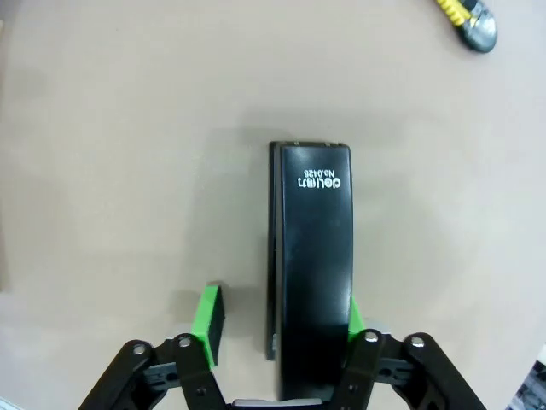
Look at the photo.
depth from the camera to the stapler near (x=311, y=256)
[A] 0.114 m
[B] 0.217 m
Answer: [A] 0.114 m
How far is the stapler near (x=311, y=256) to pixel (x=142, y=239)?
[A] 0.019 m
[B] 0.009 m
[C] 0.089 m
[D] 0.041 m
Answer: [C] 0.089 m
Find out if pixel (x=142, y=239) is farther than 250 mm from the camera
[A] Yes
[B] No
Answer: [B] No
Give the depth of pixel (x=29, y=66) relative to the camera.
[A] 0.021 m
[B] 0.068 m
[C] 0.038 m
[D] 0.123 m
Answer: [D] 0.123 m
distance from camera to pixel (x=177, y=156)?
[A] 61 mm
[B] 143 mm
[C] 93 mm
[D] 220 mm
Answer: [B] 143 mm
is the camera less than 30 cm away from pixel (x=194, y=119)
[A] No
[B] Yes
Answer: [B] Yes
